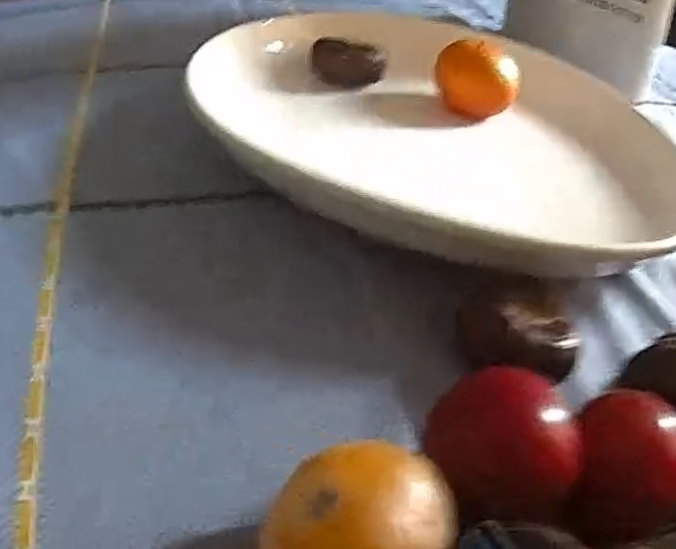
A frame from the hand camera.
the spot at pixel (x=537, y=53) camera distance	0.373 meters.
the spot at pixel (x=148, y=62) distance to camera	0.366 meters.
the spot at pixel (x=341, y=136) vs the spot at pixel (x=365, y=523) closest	The spot at pixel (x=365, y=523).
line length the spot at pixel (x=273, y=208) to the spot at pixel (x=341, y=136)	0.067 meters.
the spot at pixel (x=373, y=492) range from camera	0.112 meters.
